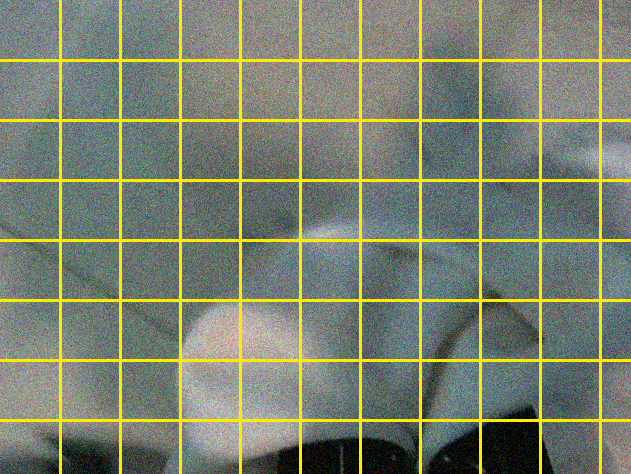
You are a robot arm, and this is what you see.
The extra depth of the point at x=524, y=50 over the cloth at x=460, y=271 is 25.0 in.
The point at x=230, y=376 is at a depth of 3.1 in.
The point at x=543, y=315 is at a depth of 3.4 in.
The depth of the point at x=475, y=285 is 3.4 in.
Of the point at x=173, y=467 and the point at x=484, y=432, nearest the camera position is the point at x=484, y=432.
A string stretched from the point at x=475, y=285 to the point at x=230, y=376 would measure 1.4 in.
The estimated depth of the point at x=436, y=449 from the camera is 2.9 in.
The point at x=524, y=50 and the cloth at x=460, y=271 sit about 28.2 in from each other.
